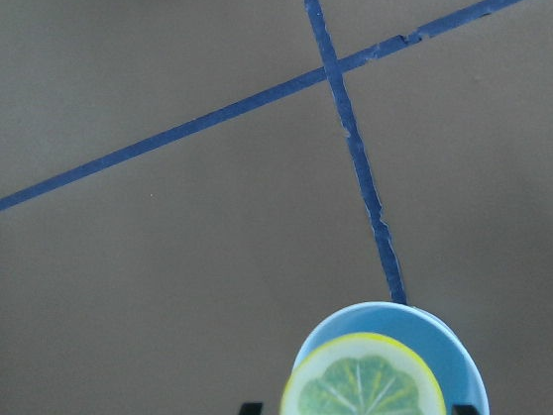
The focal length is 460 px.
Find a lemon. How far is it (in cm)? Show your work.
Position in the image: (362, 372)
Edge pixels: (291, 373), (432, 373)
Size in pixels = 432 - 291 = 141 px
Actual size ≈ 4.7 cm
Depth = focal length × actual size / size in pixels = 460 × 4.7 / 141 = 15.3 cm
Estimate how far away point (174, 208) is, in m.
0.319
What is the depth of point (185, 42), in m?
0.341
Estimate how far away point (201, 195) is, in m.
0.314
